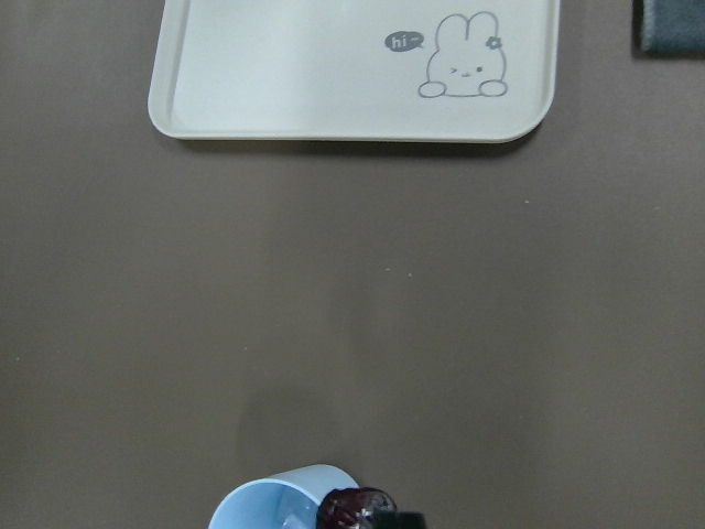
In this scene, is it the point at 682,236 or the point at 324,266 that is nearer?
the point at 682,236

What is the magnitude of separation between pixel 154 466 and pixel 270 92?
29.2cm

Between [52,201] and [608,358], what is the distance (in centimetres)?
44.4

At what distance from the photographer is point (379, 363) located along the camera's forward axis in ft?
1.109

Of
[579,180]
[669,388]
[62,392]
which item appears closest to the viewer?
[669,388]

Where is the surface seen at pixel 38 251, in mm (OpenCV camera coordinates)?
(-268, -9, 431)

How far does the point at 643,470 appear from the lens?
28.8 cm

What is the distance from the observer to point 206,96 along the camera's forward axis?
0.408 meters

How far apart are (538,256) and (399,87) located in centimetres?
15.2

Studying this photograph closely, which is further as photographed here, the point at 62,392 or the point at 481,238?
the point at 62,392

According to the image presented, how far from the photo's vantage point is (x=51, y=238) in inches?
16.92

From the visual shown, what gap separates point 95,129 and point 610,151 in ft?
1.318

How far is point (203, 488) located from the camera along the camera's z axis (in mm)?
358

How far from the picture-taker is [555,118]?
1.086ft

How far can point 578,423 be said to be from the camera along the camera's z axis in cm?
30.0

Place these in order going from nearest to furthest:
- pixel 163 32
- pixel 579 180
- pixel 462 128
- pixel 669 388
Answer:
pixel 669 388 → pixel 579 180 → pixel 462 128 → pixel 163 32

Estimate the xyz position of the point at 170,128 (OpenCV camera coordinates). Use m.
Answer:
(-0.147, -0.108, 0.409)

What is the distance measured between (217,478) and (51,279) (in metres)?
0.219

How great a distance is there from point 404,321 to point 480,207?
0.090 meters

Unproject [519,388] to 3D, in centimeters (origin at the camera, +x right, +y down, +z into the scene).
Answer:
(10.1, 7.7, 31.2)

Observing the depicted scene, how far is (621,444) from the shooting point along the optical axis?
29.3 centimetres

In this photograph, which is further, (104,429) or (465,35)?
(104,429)

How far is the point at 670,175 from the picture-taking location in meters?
0.307
